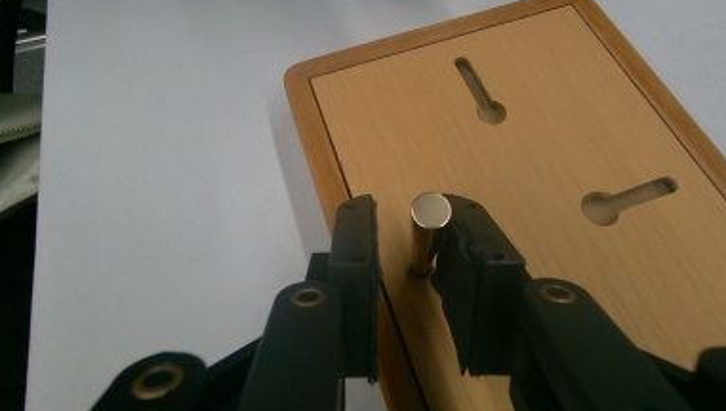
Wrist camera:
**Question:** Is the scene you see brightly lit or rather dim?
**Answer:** Rather dim

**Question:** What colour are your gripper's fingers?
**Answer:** The gripper's fingers are black.

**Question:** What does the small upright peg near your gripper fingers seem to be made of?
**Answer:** Shiny metal

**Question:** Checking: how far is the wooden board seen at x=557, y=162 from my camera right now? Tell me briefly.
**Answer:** The z-distance from the camera to the wooden board seen at x=557, y=162 is 13.6 cm.

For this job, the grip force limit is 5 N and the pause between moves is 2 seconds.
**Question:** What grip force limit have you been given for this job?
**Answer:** 5 N

